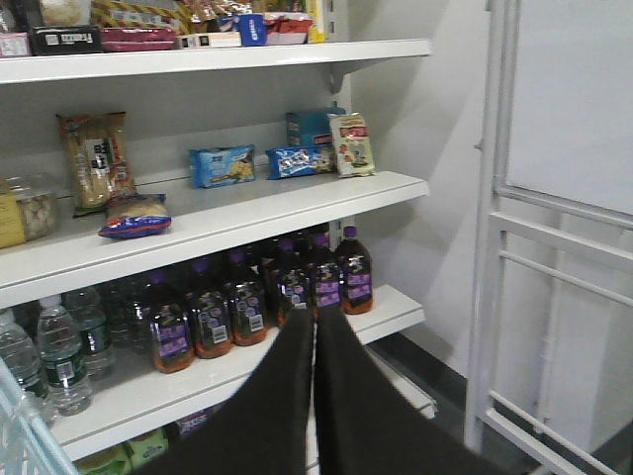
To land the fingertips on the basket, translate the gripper 19.7 centimetres to the left, 19.8 centimetres down and 16.2 centimetres forward.
